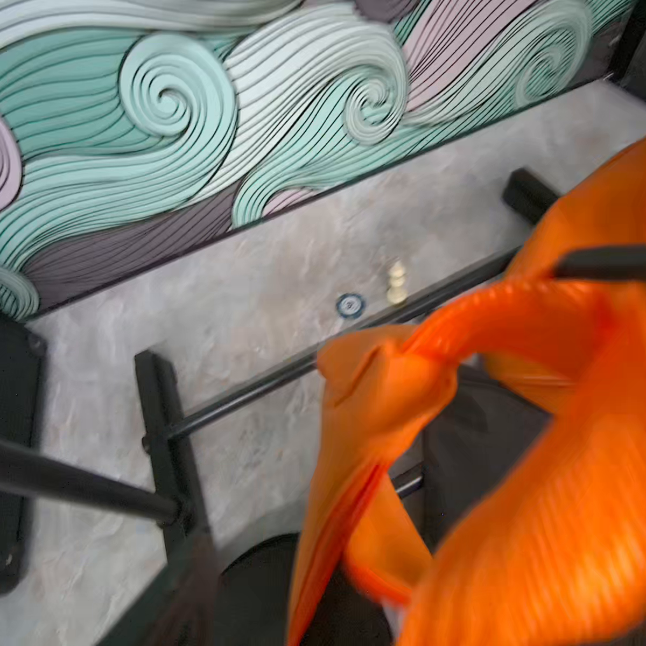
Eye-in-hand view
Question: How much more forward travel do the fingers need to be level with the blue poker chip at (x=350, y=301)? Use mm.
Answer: Roughly 396 millimetres.

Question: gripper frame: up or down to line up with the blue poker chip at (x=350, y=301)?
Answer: Shift down.

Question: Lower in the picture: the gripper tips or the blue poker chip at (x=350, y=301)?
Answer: In the picture, the gripper tips appear lower than the blue poker chip at (x=350, y=301).

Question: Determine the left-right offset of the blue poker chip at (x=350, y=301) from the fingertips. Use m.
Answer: That's 0.032 metres to the right.

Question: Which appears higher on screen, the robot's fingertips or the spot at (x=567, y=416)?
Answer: The spot at (x=567, y=416) is higher in the frame.

